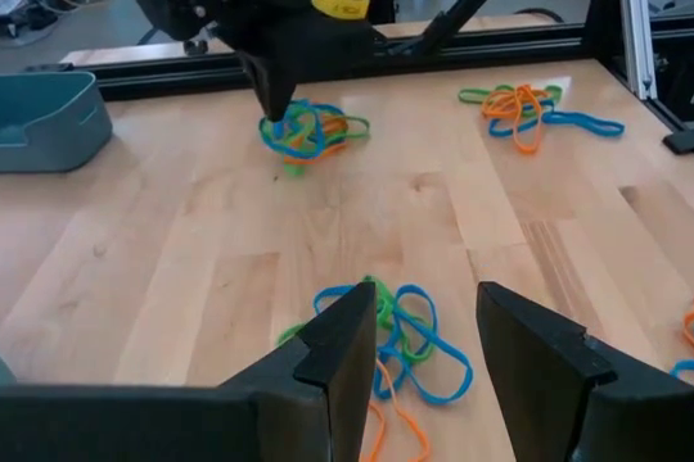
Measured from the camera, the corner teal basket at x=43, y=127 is 37.0 cm away.
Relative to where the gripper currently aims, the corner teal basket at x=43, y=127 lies 32.3 cm to the left and 2.0 cm up.
